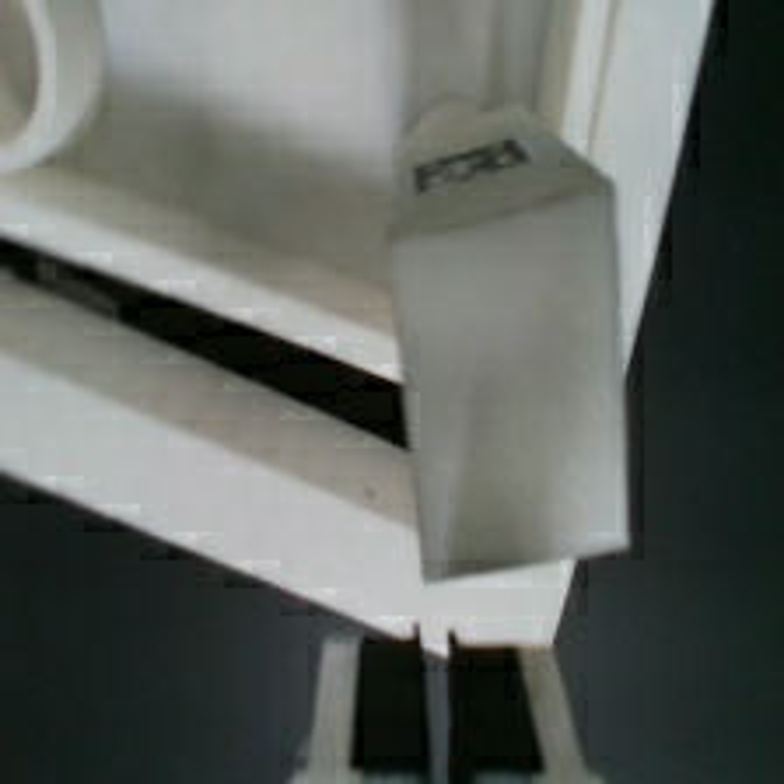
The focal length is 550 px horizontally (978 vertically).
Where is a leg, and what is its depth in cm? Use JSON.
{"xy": [512, 369], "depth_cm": 8.2}
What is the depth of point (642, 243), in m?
0.137
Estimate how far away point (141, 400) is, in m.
0.147
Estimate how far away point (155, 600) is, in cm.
19.2
